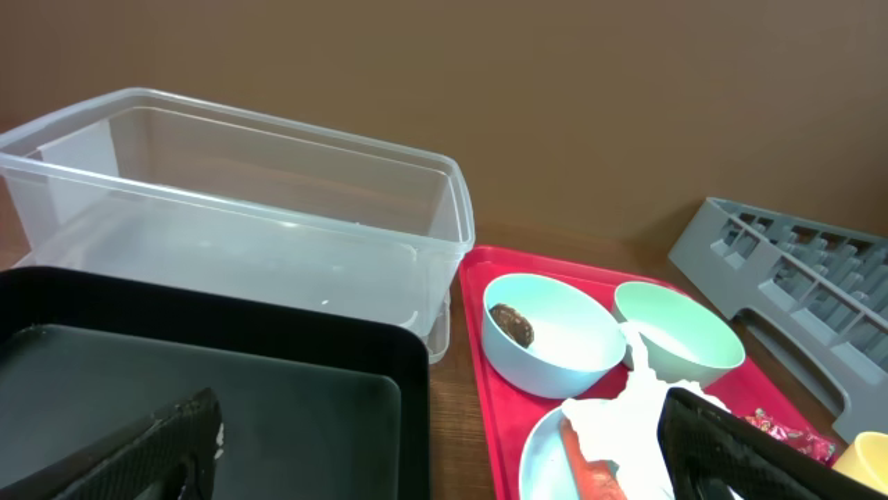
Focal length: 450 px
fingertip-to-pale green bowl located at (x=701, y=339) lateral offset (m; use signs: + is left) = -0.25
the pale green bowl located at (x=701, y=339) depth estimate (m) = 0.44
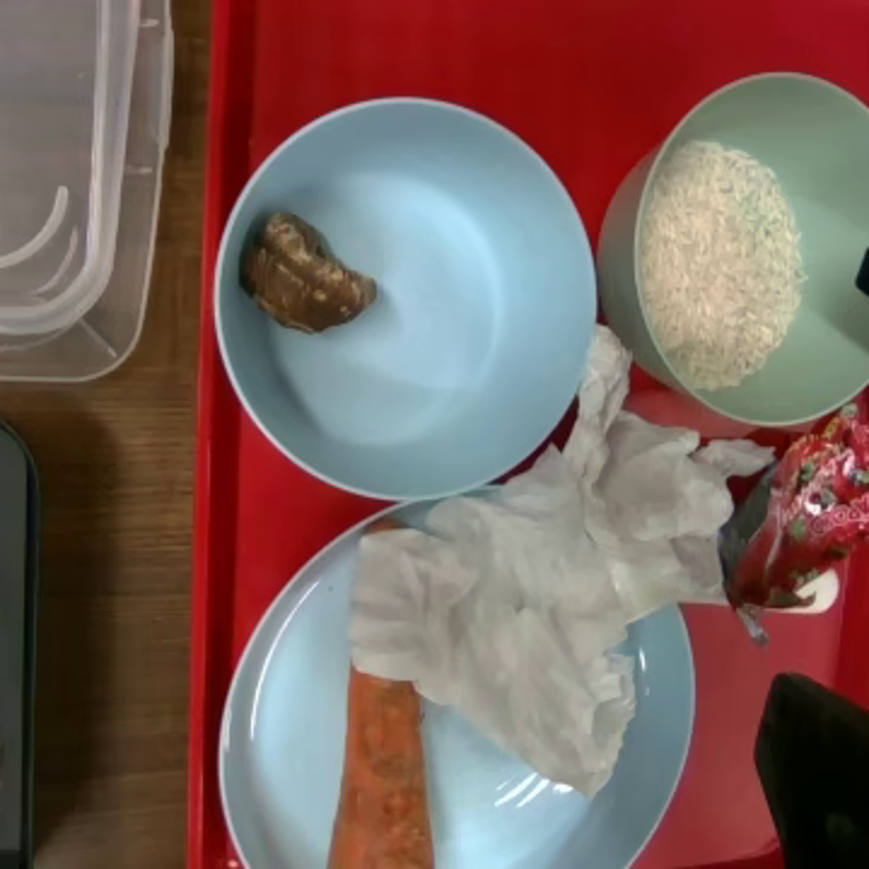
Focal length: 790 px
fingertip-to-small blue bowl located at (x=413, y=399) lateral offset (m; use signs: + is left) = -0.01
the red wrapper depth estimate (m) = 0.33
